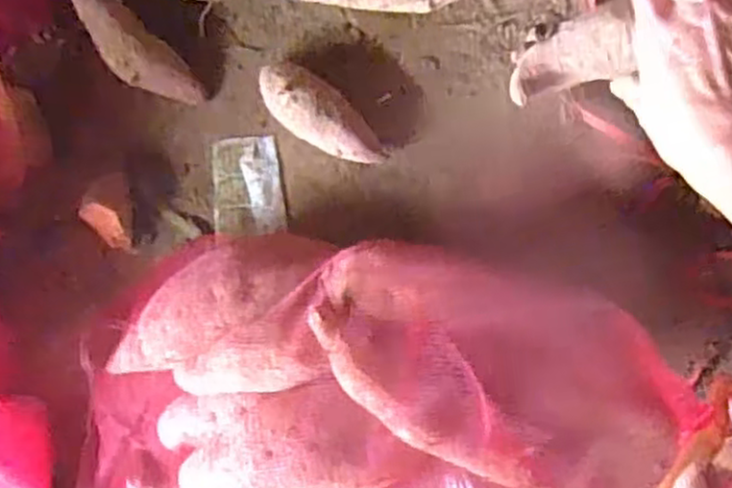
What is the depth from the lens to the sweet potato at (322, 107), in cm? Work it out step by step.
Edges: (264, 66), (382, 163)
Real size parallel to the image plane ≈ 10.0 cm
Apparent size = √((382 − 264)² + (163 − 66)²) = 153 px
Focal length ≈ 740 px
Distance from the camera = focal length × real size ÷ apparent size = 740 × 10.0 ÷ 153 = 48.4 cm
